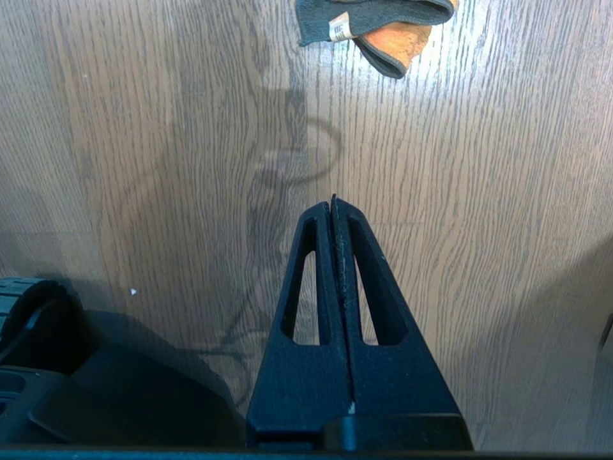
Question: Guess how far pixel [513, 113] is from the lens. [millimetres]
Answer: 407 mm

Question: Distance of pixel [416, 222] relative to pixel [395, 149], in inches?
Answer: 3.4 in

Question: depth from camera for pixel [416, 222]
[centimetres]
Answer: 45.4 cm

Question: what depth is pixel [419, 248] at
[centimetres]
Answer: 46.8 cm

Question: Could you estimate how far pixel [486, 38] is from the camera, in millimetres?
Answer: 379 mm

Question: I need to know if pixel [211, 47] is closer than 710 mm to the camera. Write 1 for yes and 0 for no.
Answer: 1

